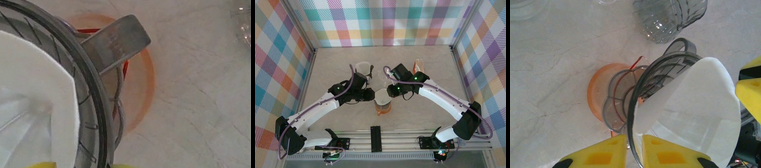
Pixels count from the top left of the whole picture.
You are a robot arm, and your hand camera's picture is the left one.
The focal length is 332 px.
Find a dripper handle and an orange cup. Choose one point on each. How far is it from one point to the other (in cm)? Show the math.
Dripper handle: at (115, 39), depth ≈ 12.1 cm
Orange cup: at (139, 78), depth ≈ 26.8 cm
Offset in the image plane ≈ 4.4 cm
Depth offset = 26.8 − 12.1 = 14.7 cm
Total distance = √(offset in the image plane² + depth offset²) = √(4.4² + 14.7²) = 15.3 cm
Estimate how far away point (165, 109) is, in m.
0.263
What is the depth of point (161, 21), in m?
0.263
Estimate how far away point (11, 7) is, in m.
0.121
